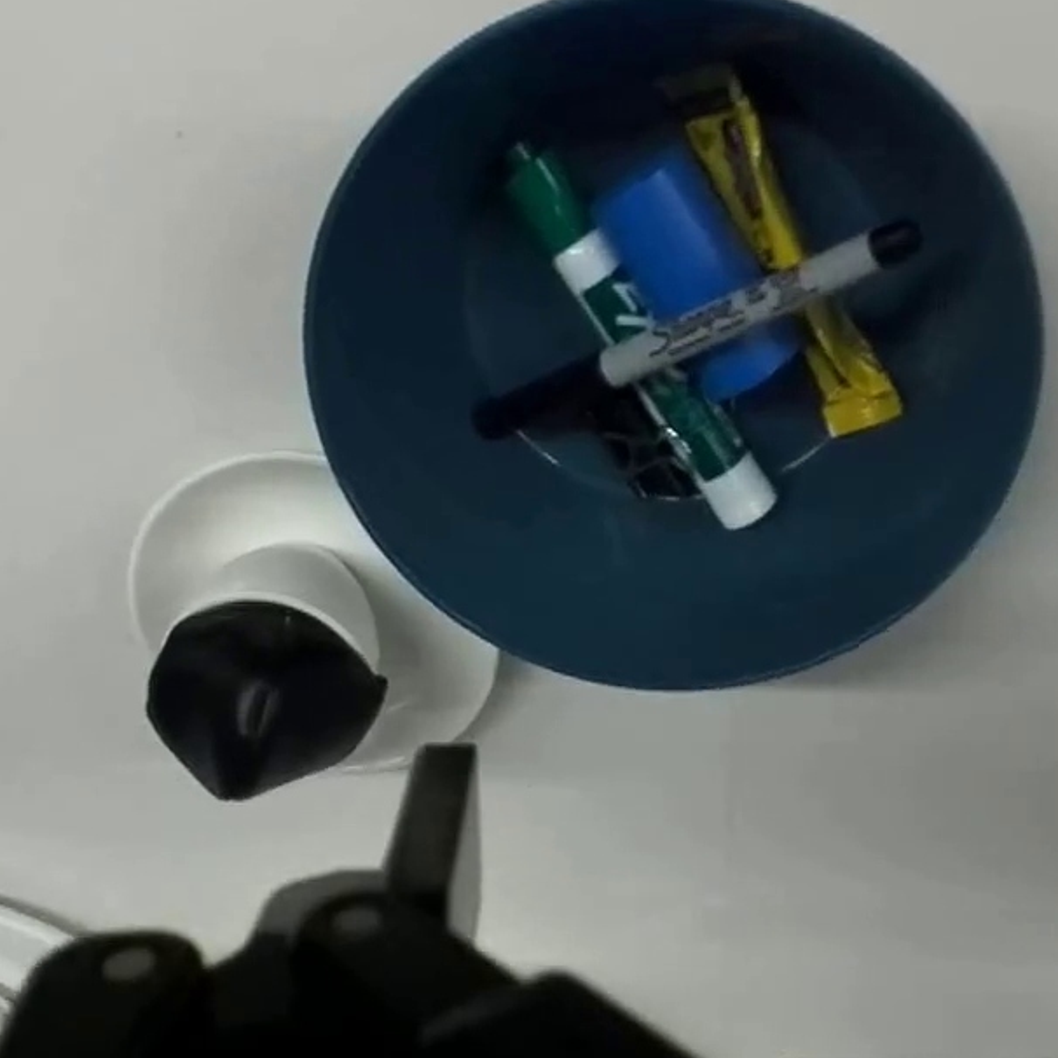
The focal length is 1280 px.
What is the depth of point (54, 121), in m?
0.356
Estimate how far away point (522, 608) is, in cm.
35.5
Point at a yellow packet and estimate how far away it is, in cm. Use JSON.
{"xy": [707, 95], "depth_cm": 31.8}
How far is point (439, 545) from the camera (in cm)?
35.2
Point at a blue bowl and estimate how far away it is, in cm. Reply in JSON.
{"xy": [606, 583], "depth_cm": 37.4}
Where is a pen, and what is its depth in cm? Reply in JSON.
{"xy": [660, 348], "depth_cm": 32.5}
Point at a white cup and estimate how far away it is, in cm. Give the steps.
Pixel: (288, 575)
Opposite edges: (211, 575), (372, 615)
Apparent size = sqrt((372 - 211)^2 + (615 - 575)^2) = 166 px
Physical size ≈ 4.7 cm
Distance = focal length * physical size / apparent size = 1280 * 4.7 / 166 = 36.2 cm
